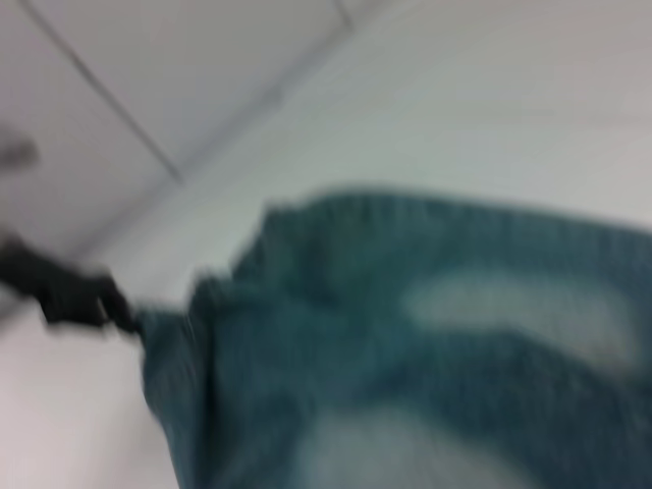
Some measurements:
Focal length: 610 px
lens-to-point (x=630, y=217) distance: 47 cm
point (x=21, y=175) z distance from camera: 84 cm
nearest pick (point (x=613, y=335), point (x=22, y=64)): point (x=613, y=335)
